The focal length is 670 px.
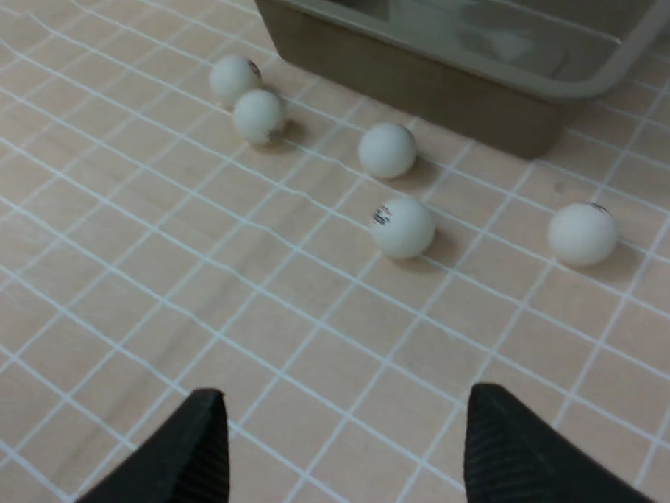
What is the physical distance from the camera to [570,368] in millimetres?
383

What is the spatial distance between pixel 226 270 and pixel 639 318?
0.838 feet

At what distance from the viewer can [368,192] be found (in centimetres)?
47.2

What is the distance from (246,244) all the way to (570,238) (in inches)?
8.08

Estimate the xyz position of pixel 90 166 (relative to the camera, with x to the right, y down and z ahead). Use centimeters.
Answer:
(-18.3, -6.4, 49.9)

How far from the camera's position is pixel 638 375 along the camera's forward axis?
379mm

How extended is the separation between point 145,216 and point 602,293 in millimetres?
306

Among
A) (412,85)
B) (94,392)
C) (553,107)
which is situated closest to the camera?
(94,392)

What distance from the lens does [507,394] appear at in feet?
0.361

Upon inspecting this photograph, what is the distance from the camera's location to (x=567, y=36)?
566 millimetres

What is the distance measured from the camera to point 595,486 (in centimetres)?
8.1

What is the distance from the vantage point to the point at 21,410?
1.252 ft

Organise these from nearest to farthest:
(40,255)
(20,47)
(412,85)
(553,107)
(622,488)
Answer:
1. (622,488)
2. (553,107)
3. (40,255)
4. (412,85)
5. (20,47)

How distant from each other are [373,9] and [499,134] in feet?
0.671

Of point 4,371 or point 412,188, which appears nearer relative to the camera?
point 4,371

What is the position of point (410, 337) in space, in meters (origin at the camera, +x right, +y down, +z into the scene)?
(0.045, 0.052, 0.399)

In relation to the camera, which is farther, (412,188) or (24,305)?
(412,188)

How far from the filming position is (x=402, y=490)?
1.137 ft

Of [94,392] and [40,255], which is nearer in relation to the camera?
[94,392]

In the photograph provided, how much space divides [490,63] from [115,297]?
27.6cm

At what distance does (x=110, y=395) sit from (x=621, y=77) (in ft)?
1.156

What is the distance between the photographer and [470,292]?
41.7 cm

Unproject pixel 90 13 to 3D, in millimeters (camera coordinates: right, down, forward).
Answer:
(-227, -220, 622)
